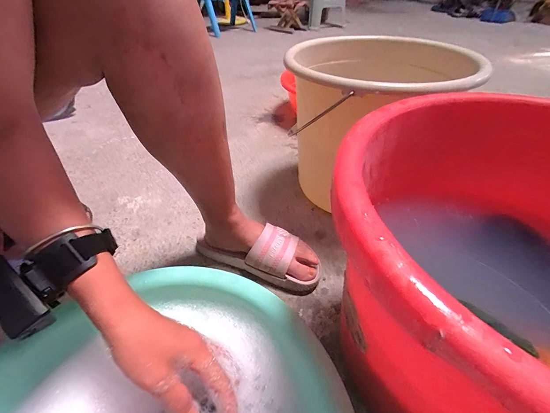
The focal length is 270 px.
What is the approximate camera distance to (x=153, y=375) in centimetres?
22.3

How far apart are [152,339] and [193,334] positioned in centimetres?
4.2

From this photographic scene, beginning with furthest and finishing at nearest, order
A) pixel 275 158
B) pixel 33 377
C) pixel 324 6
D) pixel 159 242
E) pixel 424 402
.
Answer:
pixel 324 6 > pixel 275 158 > pixel 159 242 > pixel 33 377 > pixel 424 402

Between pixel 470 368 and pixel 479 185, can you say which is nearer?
pixel 470 368

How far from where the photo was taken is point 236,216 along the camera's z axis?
439mm

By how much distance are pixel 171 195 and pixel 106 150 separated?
33.0 cm

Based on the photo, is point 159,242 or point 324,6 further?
point 324,6

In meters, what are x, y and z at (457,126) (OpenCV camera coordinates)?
(0.212, -0.093, 0.314)

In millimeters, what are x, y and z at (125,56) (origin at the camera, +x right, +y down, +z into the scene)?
(-120, -120, 215)

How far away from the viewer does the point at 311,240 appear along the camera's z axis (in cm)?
54.5

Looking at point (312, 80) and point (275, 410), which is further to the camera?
point (312, 80)

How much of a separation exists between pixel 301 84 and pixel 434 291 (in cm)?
39.3

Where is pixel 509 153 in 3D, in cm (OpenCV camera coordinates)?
(28.1, -6.3, 32.4)

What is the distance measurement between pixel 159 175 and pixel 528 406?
0.74 m

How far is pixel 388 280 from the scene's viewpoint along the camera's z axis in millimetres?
137

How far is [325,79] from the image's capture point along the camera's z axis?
386 mm

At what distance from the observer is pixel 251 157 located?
2.523ft

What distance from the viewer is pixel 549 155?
0.31m

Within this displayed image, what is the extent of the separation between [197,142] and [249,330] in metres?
0.23

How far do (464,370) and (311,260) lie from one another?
0.35m

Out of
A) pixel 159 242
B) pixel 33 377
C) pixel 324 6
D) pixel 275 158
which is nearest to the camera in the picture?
pixel 33 377

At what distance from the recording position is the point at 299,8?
1913 millimetres

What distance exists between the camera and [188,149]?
0.992ft
